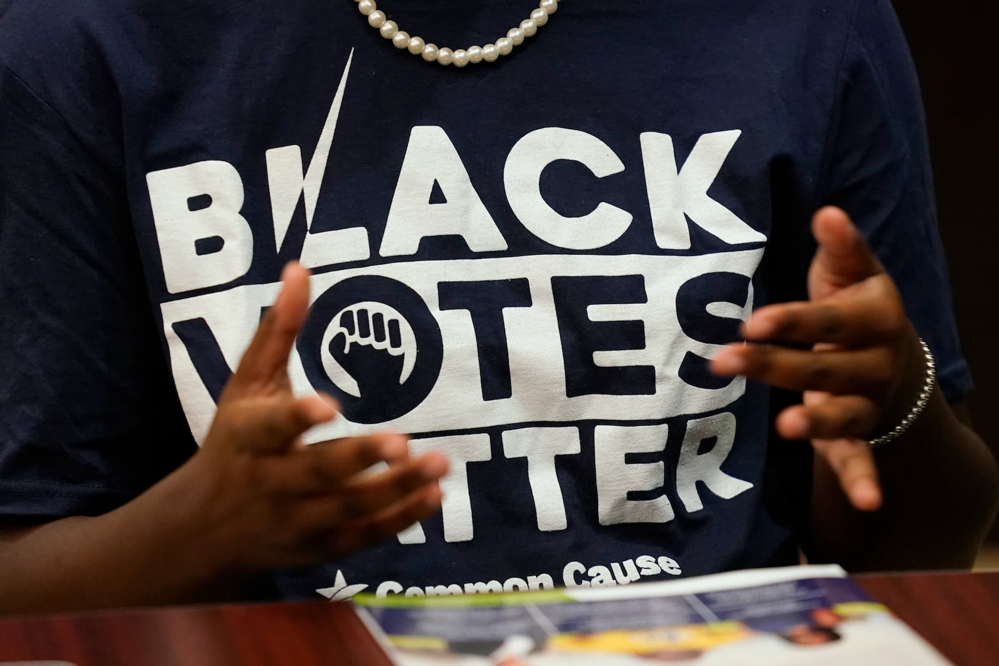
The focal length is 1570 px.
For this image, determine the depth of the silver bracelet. 68.6cm.
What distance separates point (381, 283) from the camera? 71.1cm.
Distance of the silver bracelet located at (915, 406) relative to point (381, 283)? 24.3cm.
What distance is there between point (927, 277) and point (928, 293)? 0.8cm.
